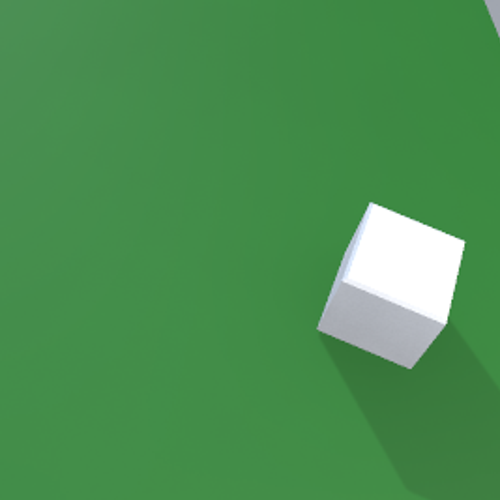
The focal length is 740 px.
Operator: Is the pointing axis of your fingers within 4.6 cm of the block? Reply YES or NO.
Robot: YES.
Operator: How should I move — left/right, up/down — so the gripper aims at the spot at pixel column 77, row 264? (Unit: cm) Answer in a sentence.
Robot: Jog 5.3 cm left and 1.2 cm up.
